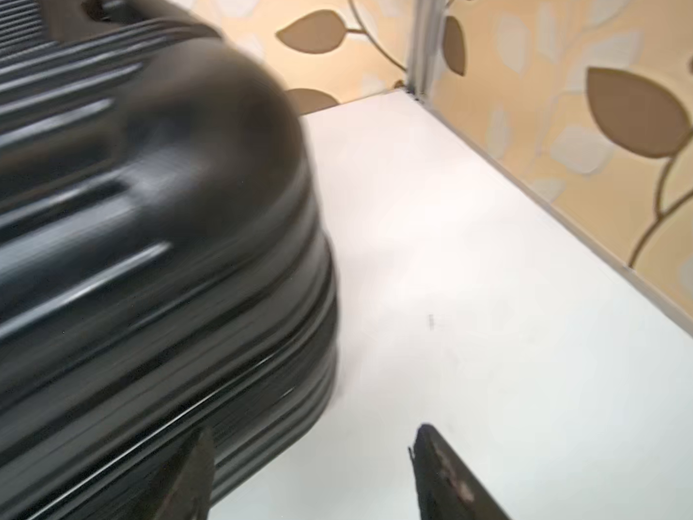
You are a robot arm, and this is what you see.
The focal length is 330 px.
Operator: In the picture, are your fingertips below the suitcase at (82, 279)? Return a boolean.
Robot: true
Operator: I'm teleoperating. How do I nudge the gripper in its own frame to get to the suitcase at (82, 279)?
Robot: left by 0.058 m; up by 0.045 m; forward by 0.013 m
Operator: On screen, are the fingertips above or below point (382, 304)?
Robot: below
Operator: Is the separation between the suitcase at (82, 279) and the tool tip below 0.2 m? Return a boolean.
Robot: true
